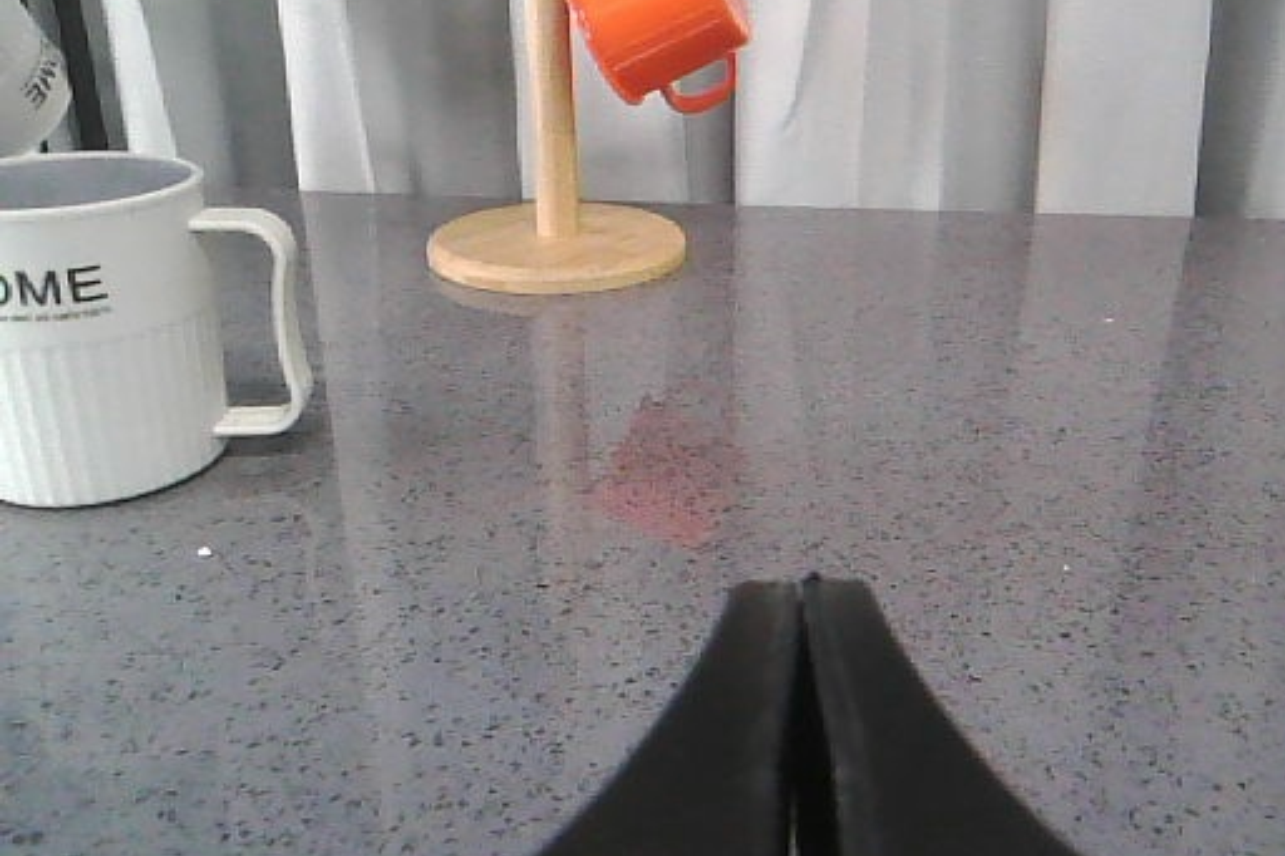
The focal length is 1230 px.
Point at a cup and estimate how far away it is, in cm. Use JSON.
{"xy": [114, 327], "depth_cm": 37.8}
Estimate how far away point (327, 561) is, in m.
0.368
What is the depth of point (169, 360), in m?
0.396
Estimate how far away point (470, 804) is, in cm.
27.6
